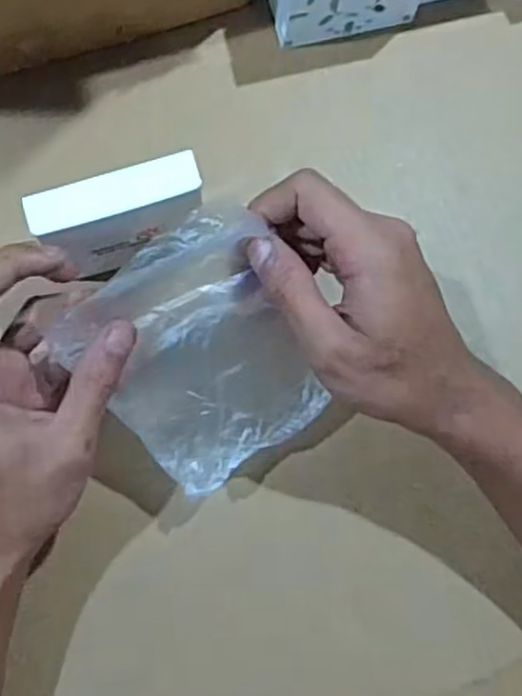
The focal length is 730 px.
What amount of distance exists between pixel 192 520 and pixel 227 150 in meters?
0.219

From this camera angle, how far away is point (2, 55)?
410mm

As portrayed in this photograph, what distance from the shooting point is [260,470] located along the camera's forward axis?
408 mm

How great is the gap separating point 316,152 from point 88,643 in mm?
311

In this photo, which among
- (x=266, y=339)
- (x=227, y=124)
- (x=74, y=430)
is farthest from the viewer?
(x=227, y=124)

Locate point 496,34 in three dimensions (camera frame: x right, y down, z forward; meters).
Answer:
(0.148, -0.199, 0.470)

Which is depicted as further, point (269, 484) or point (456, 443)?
point (269, 484)

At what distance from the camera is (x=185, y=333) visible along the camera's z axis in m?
0.344

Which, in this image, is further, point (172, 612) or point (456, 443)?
point (172, 612)

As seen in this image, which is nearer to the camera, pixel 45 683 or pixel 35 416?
pixel 35 416

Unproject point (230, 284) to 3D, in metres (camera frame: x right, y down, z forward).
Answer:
(-0.015, -0.030, 0.343)

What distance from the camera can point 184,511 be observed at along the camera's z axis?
403mm

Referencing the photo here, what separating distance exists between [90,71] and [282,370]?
230 millimetres

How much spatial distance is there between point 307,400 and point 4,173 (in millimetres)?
229

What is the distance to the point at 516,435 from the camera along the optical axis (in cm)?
33.4

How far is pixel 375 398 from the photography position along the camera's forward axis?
0.324m

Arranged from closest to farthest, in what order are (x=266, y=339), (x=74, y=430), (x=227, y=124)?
(x=74, y=430) < (x=266, y=339) < (x=227, y=124)

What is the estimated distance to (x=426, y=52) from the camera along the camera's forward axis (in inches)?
18.44

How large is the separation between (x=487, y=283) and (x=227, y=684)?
266 mm

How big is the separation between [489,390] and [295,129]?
208 mm

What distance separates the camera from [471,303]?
441 mm

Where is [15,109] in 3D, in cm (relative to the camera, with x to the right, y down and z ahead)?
(-15.6, -15.2, 44.4)

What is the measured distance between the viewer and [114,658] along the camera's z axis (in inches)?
15.35
